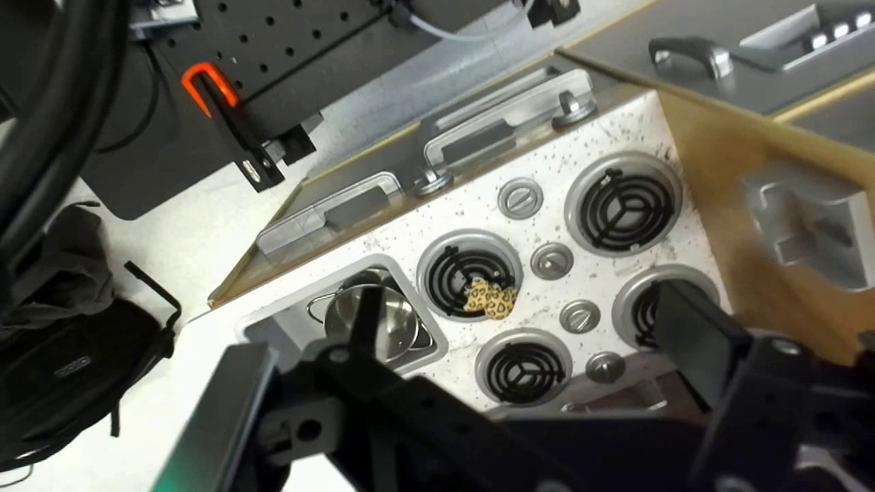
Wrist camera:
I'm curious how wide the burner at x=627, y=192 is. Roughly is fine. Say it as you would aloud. thirteen centimetres
